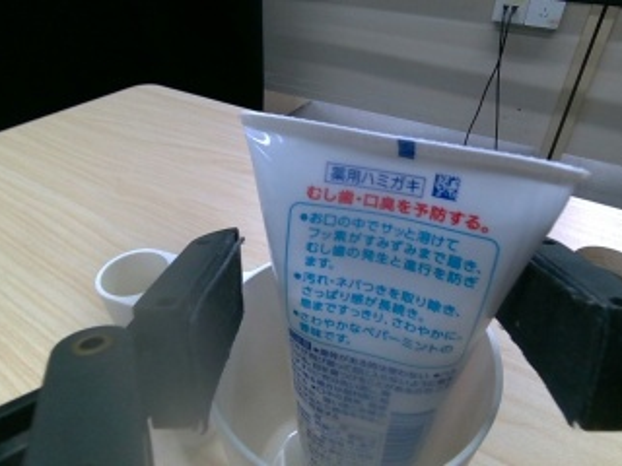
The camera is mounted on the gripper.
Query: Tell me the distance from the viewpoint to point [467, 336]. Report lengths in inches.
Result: About 3.4 inches
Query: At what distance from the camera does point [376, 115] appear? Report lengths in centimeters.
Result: About 156.1 centimeters
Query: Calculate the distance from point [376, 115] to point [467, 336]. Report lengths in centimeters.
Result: About 156.0 centimeters
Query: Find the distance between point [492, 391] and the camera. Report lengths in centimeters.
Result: About 8.6 centimeters
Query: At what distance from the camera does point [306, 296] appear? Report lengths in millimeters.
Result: About 92 millimeters
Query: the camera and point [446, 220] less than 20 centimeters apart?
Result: Yes
